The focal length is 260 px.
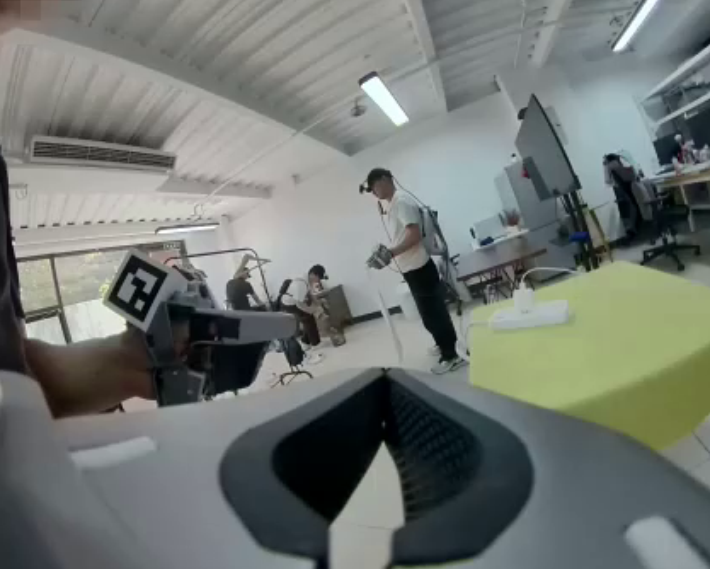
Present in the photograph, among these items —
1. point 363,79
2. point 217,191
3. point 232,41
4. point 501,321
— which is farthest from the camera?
point 217,191

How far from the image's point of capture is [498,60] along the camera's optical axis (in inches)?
87.56

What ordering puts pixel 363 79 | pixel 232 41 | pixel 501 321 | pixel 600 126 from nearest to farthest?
pixel 501 321
pixel 232 41
pixel 363 79
pixel 600 126

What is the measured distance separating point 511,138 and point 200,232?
605.0 centimetres

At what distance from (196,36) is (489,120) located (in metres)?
3.628

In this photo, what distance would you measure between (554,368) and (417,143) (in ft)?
12.673

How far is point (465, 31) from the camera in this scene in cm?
170.1

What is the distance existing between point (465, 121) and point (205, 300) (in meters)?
4.075

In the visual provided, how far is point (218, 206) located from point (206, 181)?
121.9 cm

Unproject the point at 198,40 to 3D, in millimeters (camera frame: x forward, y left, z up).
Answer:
(1205, 1199, 1650)

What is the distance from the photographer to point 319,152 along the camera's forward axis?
12.522ft

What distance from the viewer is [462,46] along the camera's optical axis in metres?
1.903

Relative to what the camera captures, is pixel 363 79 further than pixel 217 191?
No

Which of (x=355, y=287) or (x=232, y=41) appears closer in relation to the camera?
(x=232, y=41)

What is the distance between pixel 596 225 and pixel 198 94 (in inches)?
170.52

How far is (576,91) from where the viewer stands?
210.6cm

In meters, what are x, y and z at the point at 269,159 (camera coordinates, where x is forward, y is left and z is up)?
(3.539, 1.334, 1.843)

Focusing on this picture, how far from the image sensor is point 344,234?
429.5 centimetres

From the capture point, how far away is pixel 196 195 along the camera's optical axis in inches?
133.89

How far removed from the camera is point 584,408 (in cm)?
29.4

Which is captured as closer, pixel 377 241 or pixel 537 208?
pixel 537 208

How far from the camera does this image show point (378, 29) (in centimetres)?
157.4

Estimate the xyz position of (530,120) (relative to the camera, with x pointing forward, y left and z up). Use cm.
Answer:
(139.2, -129.8, 120.1)
